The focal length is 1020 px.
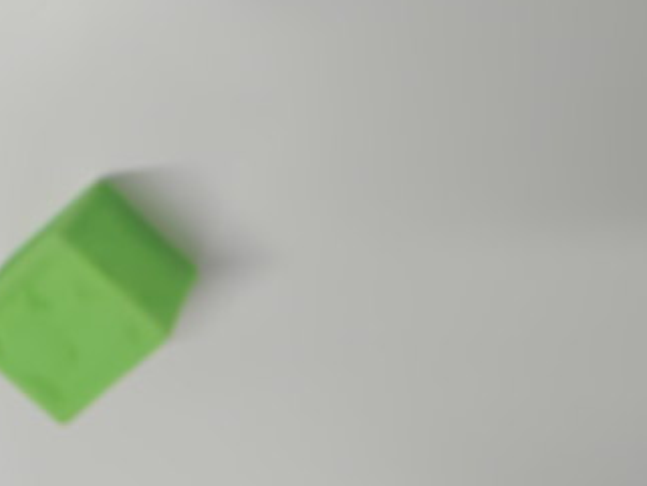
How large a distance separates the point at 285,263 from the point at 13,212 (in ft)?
0.347

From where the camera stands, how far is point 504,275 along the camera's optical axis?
40.2cm

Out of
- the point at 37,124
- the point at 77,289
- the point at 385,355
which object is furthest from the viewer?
the point at 385,355

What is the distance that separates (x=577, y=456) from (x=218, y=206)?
0.603 feet

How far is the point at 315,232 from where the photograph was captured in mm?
401

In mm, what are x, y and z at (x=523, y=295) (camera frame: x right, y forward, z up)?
(80, 405, -21)

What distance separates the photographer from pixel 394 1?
1.187ft

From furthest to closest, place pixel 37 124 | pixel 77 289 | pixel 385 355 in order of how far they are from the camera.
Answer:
pixel 385 355, pixel 37 124, pixel 77 289

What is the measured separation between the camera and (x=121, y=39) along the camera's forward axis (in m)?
0.376

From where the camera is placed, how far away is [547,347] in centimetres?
41.4

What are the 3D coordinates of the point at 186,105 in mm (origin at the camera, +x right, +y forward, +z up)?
(-51, 384, 51)

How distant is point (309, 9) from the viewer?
365 millimetres

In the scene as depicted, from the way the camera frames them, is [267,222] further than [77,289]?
Yes

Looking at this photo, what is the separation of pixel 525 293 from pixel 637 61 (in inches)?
4.03

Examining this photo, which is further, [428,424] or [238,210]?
[428,424]

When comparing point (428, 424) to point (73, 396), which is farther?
point (428, 424)

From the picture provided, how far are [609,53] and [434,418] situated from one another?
16.8 centimetres

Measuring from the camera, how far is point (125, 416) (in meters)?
0.441

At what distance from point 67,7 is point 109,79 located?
0.030m

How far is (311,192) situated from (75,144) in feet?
0.296

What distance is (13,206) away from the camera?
16.01 inches

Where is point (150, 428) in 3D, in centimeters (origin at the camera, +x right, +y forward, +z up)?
(-7.1, 44.3, -7.6)

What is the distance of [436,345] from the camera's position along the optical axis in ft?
1.368
